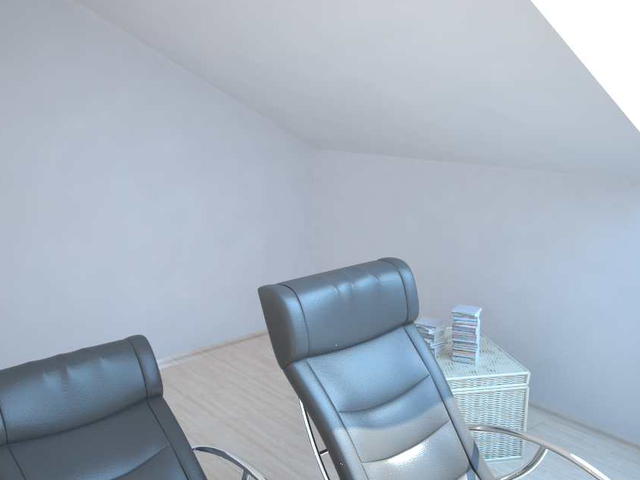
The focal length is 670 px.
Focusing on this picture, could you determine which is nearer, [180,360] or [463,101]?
[463,101]

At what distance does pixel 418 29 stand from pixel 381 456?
1.75 m

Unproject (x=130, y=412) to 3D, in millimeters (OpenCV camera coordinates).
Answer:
(-777, 706, 2718)

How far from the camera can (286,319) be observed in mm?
2512

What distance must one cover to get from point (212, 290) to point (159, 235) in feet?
2.15

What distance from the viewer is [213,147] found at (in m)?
4.95

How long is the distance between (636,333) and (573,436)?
2.35ft

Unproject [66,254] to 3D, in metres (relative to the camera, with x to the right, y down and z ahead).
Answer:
(-1.66, 0.10, 4.34)

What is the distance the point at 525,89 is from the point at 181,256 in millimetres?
2823

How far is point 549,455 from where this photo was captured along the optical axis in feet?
12.3

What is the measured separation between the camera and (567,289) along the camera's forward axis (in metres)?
4.04

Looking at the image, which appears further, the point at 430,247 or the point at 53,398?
the point at 430,247

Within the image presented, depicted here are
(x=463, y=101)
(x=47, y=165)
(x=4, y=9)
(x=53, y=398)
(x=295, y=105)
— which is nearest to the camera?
(x=53, y=398)

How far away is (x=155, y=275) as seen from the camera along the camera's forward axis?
4.80 m

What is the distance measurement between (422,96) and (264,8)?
3.13ft

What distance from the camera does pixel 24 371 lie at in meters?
2.54

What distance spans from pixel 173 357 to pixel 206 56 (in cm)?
223

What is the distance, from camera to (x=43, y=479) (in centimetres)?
236

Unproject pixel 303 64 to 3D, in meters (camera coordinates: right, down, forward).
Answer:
(-0.10, -0.98, 3.75)

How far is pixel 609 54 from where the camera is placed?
2754 mm

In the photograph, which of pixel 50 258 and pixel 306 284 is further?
pixel 50 258

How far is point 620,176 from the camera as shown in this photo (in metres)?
3.68

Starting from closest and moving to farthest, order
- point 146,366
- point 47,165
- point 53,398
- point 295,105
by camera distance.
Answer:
point 53,398 < point 146,366 < point 47,165 < point 295,105
